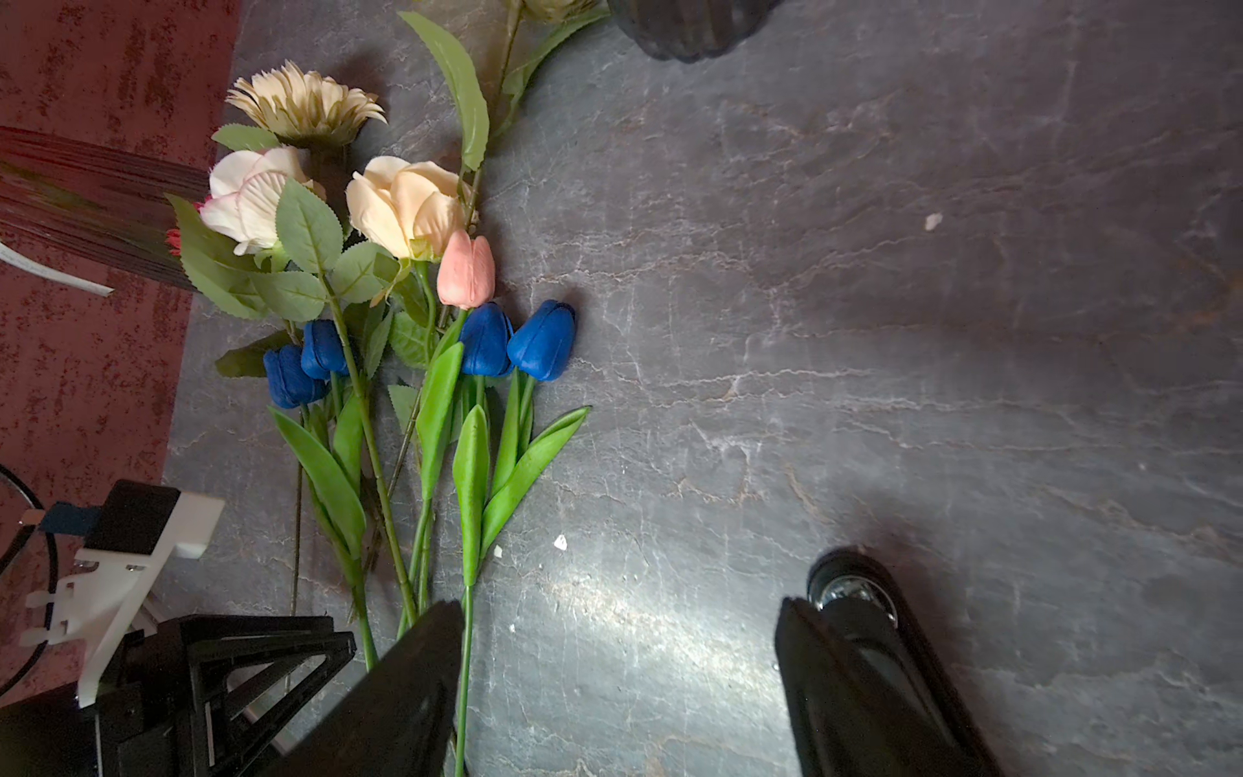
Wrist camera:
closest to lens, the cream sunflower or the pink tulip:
The pink tulip.
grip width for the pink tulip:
33 millimetres.
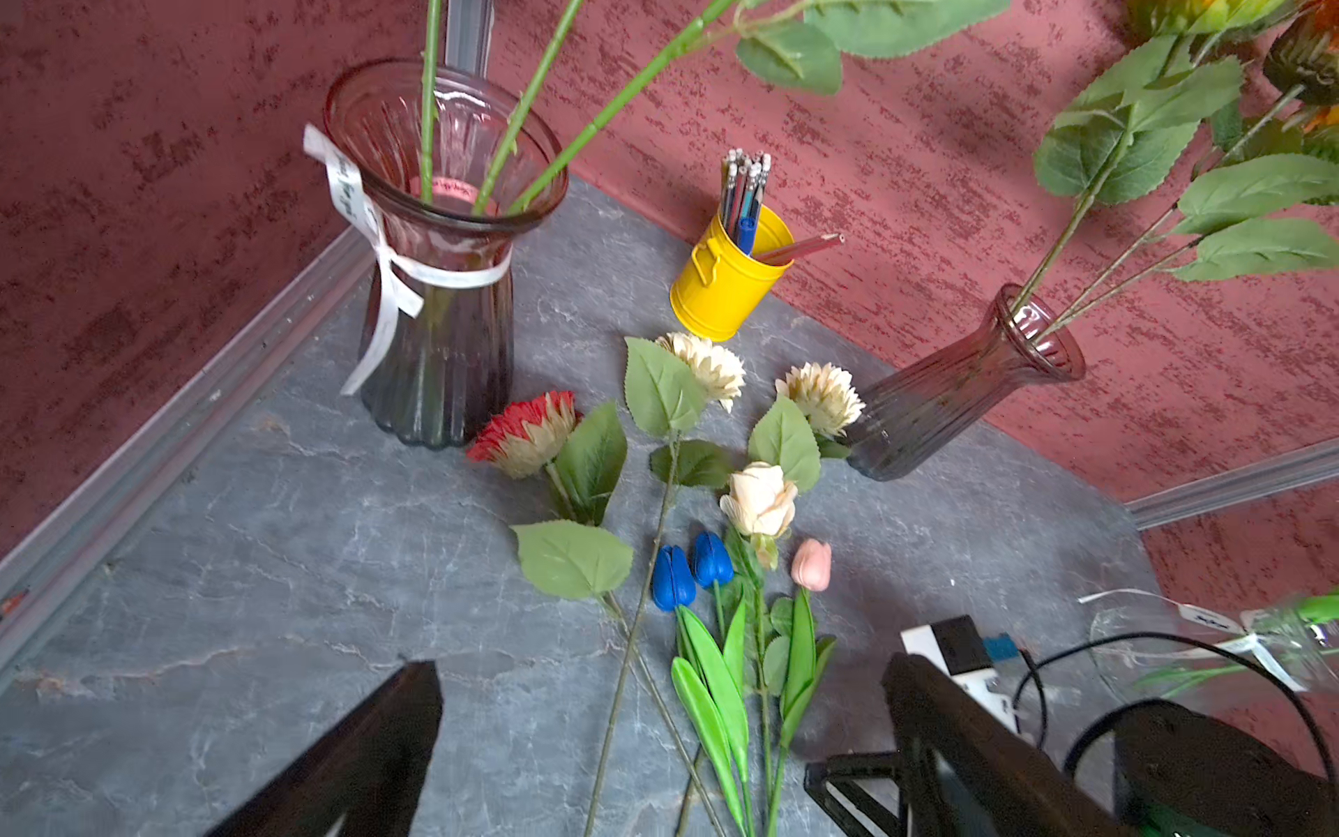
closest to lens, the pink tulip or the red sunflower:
The red sunflower.
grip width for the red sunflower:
47 millimetres.
